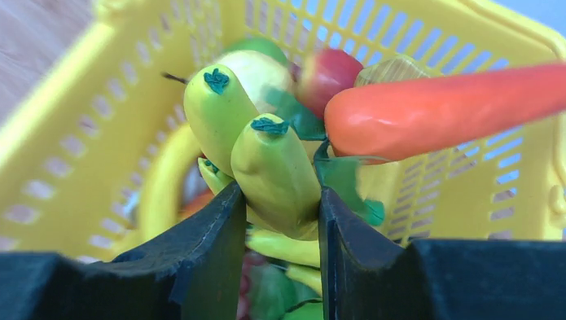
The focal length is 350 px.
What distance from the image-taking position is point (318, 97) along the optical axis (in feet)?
0.917

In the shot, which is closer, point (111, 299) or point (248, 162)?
point (111, 299)

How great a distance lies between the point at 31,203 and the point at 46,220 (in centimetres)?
2.2

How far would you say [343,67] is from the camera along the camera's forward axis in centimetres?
28.3

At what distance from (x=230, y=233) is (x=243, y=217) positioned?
0.024 metres

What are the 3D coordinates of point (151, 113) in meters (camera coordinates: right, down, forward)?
(-0.109, -0.039, 0.294)

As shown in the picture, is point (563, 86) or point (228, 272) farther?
point (563, 86)

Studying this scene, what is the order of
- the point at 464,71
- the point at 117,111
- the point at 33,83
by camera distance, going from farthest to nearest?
the point at 33,83 > the point at 464,71 > the point at 117,111

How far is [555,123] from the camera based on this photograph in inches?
9.44

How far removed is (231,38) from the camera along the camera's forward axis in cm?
37.5

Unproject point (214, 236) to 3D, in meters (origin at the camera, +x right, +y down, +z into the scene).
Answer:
(-0.018, 0.020, 0.093)

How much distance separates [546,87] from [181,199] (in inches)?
10.54

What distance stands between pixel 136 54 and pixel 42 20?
342 millimetres

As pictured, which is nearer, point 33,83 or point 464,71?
point 464,71

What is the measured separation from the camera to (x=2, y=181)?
183mm

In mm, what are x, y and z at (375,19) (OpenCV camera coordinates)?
(83, -126, 306)

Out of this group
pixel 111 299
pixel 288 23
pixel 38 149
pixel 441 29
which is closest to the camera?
pixel 111 299

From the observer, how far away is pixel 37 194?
0.209 meters

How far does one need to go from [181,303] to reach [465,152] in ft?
1.094

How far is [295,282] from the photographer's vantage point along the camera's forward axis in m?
0.330

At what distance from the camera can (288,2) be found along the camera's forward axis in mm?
325

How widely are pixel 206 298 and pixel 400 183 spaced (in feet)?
1.193

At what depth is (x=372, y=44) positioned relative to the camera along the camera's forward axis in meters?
0.329
